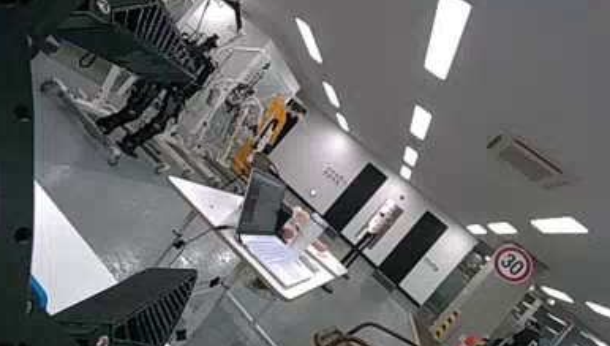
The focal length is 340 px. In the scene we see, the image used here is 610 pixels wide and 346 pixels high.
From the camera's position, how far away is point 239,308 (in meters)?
2.195

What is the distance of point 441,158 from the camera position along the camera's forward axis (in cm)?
578.7

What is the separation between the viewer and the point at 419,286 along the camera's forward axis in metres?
8.483

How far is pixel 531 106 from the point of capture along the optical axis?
2.960 m

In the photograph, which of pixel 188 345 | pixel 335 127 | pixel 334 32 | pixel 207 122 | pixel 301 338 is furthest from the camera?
pixel 335 127

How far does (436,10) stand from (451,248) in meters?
7.178

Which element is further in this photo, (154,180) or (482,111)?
(482,111)

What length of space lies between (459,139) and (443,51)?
1910mm

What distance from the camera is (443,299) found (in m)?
8.480

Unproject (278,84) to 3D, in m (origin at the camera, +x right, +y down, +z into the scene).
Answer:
(-0.537, -1.861, 7.240)

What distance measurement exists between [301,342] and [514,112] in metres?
2.867

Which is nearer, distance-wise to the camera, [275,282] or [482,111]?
[275,282]

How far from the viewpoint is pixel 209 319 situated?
1.964 metres

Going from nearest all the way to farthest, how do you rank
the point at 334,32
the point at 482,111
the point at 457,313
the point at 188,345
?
the point at 188,345 < the point at 482,111 < the point at 334,32 < the point at 457,313

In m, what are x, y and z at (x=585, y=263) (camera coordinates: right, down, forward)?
(4.305, 1.385, 5.017)

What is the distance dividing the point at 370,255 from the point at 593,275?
4422mm

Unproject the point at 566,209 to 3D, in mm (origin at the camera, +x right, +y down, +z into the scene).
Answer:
(3241, 451, 4063)

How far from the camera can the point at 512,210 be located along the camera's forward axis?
215.47 inches

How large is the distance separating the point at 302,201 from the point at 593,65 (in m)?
6.629

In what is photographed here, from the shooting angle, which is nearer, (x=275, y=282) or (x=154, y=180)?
(x=275, y=282)

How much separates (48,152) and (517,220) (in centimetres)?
632.9

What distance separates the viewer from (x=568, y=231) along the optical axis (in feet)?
14.640

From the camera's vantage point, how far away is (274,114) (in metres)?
6.539
